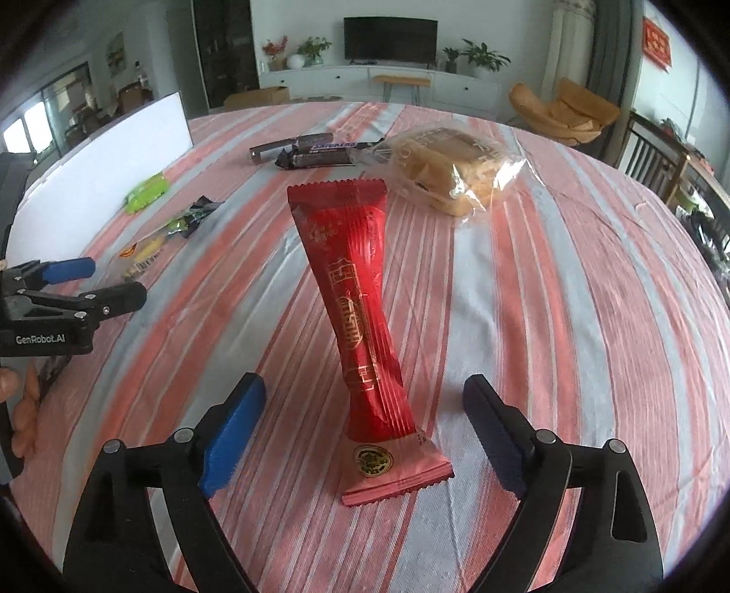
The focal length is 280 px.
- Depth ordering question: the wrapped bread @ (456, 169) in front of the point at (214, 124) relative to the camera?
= yes
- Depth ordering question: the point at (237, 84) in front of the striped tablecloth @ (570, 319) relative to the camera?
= no
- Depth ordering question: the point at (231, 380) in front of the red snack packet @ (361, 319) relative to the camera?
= no
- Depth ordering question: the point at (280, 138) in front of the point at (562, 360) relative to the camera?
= no
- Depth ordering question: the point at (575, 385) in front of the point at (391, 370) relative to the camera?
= no
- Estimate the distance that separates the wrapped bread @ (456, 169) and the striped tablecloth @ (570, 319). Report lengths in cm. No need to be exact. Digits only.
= 12
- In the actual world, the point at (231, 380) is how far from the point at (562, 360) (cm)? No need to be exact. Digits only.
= 17
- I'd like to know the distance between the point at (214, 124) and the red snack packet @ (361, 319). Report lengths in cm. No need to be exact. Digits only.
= 56
